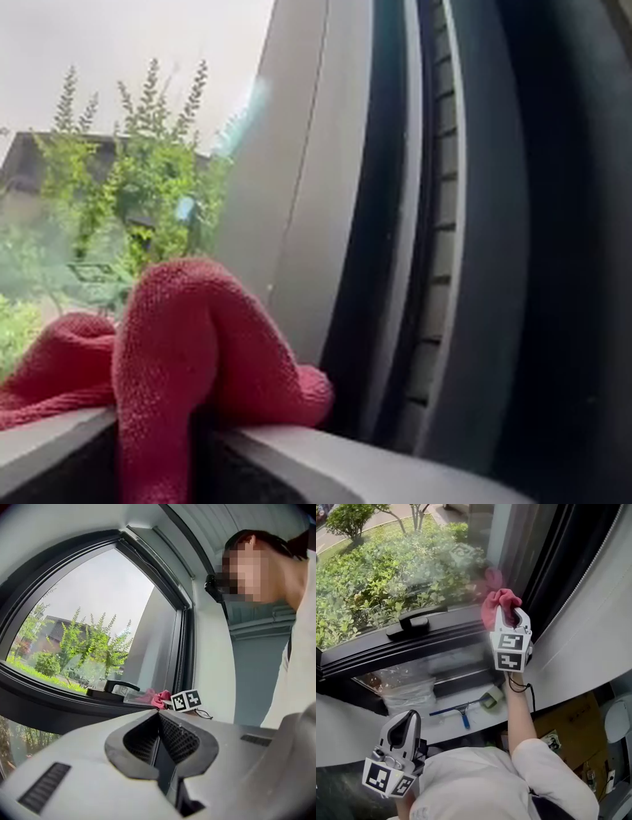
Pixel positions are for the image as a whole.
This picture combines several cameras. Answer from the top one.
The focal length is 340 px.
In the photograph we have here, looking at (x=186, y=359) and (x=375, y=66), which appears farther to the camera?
(x=375, y=66)

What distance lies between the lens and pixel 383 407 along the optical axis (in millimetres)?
92

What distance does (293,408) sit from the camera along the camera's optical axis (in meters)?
0.10

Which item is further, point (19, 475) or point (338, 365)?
point (338, 365)

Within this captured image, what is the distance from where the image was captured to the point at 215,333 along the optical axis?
3.73 inches

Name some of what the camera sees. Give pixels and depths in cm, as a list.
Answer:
- red cloth (186, 338): 8.9 cm

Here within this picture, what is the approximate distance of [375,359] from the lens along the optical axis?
10.0 centimetres

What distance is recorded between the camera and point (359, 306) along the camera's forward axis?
10.9 cm

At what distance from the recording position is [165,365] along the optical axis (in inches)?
3.33

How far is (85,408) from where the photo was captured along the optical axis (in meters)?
0.08

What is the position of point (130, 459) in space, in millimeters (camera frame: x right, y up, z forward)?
(-44, -57, 75)

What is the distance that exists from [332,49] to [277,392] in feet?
0.55

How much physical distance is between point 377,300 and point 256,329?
0.04m

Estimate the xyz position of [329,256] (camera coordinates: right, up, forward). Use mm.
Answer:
(5, -1, 119)

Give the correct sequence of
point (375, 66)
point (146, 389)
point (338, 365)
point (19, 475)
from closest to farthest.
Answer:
point (19, 475)
point (146, 389)
point (338, 365)
point (375, 66)

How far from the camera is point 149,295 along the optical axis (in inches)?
3.43

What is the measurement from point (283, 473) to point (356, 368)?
0.131 ft

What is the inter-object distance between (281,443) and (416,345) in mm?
43
